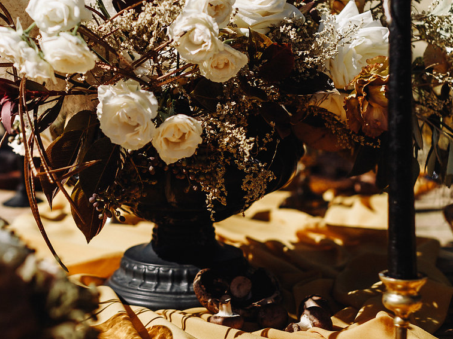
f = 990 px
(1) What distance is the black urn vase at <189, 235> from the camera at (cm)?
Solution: 92.7
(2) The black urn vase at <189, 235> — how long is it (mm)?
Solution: 220
